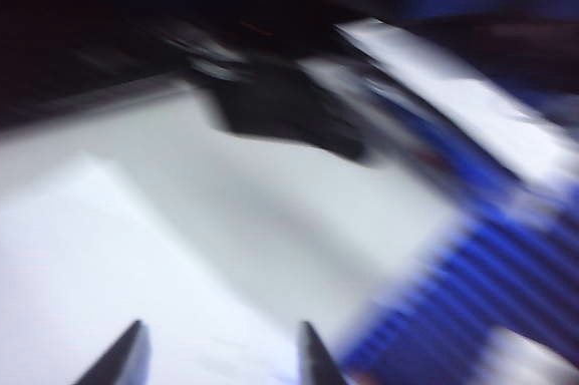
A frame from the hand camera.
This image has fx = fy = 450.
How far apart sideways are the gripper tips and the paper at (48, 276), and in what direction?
left 15.4 centimetres
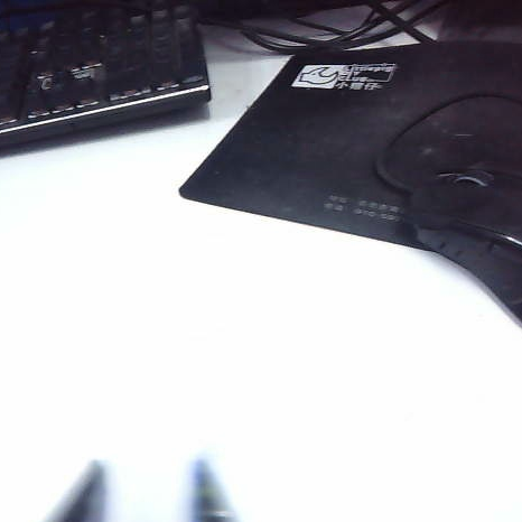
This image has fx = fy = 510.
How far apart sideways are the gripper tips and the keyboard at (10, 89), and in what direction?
left 14.5 centimetres
